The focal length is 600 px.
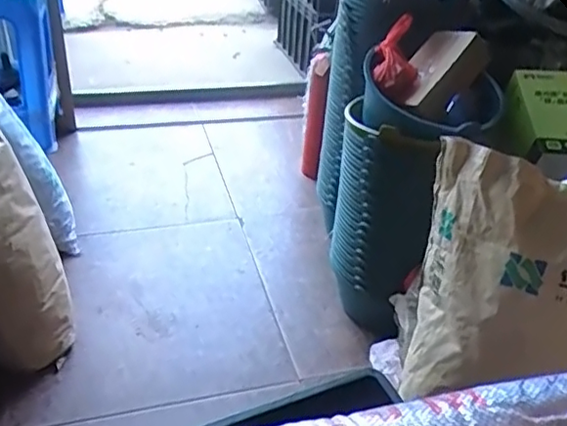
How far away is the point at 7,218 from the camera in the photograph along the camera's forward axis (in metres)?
1.103

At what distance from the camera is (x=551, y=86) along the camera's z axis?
1292 mm

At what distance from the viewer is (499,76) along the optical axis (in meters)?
1.436

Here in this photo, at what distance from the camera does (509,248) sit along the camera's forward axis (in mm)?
865

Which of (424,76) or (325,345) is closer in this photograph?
(424,76)

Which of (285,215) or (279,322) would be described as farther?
(285,215)

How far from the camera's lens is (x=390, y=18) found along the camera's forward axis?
1.343 m

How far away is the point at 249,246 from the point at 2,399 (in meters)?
0.746

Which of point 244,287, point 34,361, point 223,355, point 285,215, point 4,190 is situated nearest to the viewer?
point 4,190

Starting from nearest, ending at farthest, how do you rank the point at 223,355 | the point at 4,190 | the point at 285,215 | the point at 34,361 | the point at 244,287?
the point at 4,190 → the point at 34,361 → the point at 223,355 → the point at 244,287 → the point at 285,215

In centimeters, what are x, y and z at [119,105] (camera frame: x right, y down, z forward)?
(-65.3, -43.1, 239.5)

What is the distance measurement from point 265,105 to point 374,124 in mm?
1247

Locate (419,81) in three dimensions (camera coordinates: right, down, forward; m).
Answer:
(0.276, -0.266, 1.215)

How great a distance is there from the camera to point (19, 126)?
1.434 meters

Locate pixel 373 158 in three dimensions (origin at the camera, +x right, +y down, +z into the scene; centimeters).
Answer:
(18.6, -11.2, 123.7)

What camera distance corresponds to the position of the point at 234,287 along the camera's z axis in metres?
1.582

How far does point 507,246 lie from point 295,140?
1555 millimetres

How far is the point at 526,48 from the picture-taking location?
1424 millimetres

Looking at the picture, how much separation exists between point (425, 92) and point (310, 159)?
85.0cm

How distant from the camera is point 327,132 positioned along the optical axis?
158.7cm

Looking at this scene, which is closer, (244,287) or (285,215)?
(244,287)

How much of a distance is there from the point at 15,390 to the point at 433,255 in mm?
893

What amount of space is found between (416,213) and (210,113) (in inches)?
57.09
